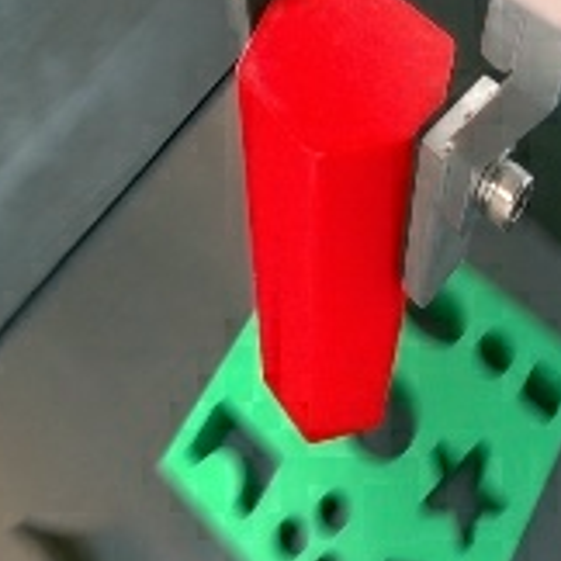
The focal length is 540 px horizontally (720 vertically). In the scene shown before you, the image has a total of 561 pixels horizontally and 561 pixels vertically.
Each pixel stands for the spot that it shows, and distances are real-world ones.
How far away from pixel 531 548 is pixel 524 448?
0.225 feet

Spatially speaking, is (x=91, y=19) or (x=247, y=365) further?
(x=91, y=19)

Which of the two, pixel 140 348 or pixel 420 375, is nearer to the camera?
pixel 420 375

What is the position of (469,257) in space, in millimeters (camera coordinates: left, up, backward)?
(-169, 15, -472)

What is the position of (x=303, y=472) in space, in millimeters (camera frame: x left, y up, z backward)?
(-17, -104, -389)

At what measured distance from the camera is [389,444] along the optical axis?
427 mm

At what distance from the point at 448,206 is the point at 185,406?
39.5 centimetres

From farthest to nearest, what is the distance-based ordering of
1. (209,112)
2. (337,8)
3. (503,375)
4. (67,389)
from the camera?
(209,112), (67,389), (503,375), (337,8)

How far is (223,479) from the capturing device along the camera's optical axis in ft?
1.30

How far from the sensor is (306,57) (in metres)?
0.12

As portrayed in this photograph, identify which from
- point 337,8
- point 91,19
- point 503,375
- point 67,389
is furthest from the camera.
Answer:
point 91,19

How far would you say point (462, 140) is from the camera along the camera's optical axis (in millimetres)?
102

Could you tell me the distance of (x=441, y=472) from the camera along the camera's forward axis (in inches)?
15.59

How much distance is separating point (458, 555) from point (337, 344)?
0.25 metres

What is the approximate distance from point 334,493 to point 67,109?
367 millimetres

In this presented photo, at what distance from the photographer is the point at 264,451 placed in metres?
0.45

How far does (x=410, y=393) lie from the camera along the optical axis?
0.40 meters

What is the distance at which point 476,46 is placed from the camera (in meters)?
0.43

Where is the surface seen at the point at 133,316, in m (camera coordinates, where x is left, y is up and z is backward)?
(0.135, -0.025, -0.511)

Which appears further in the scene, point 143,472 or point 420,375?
point 143,472

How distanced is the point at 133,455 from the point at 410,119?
1.347 ft

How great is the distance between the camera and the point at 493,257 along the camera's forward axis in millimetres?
467

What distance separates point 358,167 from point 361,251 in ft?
0.07
